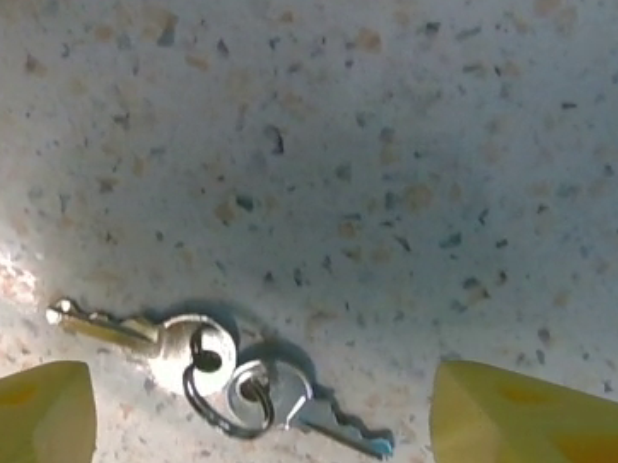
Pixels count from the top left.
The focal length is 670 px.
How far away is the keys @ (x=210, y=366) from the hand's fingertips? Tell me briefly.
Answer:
Straight-line range from the fingertips to the keys @ (x=210, y=366): 0.7 in.
